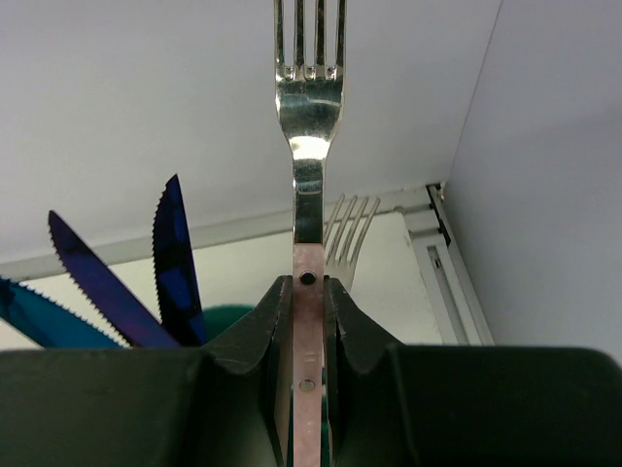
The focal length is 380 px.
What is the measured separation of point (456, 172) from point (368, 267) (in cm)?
12.5

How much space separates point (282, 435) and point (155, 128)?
26.6 cm

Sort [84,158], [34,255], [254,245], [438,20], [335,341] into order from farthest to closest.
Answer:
[34,255], [254,245], [84,158], [438,20], [335,341]

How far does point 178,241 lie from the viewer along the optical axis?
0.565 ft

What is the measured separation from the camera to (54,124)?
0.28 meters

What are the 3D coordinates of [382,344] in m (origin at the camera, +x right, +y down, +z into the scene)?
(0.016, 0.024, 0.081)

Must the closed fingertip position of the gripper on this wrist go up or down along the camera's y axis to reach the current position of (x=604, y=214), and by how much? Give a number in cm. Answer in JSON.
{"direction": "up", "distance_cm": 2.9}

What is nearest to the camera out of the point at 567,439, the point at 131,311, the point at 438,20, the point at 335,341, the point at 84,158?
the point at 567,439

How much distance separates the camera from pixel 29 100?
0.860 feet

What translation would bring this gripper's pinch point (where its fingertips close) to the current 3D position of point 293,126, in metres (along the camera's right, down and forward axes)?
(-0.005, -0.056, -0.020)

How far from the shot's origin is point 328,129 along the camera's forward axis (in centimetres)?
12.9

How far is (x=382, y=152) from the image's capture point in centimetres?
34.8

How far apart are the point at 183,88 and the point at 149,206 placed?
0.14m

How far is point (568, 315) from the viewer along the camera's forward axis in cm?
23.1

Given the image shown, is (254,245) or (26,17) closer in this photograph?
(26,17)

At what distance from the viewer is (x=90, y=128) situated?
28.8 cm

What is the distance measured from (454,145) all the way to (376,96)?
10.1cm

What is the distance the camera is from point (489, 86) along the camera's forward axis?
276 millimetres

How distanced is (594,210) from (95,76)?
31.0 cm

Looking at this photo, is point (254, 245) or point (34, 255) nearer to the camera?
point (254, 245)

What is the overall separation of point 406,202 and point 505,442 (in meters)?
0.38

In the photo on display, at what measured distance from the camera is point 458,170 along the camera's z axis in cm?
36.0

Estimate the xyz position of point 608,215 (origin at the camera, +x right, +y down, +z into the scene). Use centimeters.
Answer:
(14.9, -0.8, 18.6)

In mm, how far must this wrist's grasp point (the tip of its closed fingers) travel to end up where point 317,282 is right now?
13

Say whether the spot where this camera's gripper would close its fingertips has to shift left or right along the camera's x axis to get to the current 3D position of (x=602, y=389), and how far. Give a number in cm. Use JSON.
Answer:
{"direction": "right", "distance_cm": 2.4}

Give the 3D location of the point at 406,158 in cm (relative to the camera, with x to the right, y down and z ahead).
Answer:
(9.3, -6.9, 35.9)

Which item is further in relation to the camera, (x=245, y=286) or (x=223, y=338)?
(x=245, y=286)
